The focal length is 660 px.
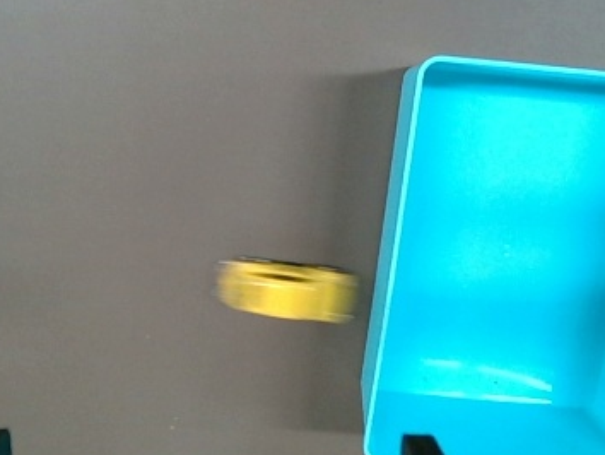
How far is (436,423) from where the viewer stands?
59.7cm

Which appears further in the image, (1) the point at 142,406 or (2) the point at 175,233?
(1) the point at 142,406

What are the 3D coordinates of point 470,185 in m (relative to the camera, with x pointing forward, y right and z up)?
(0.583, 0.145, 0.037)

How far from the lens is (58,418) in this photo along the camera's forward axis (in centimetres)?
62.9

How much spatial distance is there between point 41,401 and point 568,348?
49.8 centimetres

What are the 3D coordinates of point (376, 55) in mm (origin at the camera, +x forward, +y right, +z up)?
(549, 61, 143)

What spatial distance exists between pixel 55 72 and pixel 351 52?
0.815ft

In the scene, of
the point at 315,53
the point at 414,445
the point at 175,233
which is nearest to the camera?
the point at 414,445

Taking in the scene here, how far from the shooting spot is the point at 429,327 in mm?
618

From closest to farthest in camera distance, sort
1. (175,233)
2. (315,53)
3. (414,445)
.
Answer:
(414,445) → (315,53) → (175,233)

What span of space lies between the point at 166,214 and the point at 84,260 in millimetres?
88

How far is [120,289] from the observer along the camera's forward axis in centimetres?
59.6

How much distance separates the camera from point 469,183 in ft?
1.910

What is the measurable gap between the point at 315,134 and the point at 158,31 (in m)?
0.157

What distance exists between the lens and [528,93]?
1.849ft

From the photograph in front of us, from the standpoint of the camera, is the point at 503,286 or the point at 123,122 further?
the point at 503,286

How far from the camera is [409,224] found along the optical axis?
0.591 metres

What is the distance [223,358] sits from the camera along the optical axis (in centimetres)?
61.8

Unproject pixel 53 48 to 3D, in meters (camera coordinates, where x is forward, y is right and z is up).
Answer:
(0.535, -0.208, 0.149)

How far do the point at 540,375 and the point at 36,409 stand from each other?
0.479m

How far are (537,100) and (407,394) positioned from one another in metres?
0.290

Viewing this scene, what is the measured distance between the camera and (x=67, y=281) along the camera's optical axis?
23.26 inches

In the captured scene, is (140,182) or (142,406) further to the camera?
(142,406)
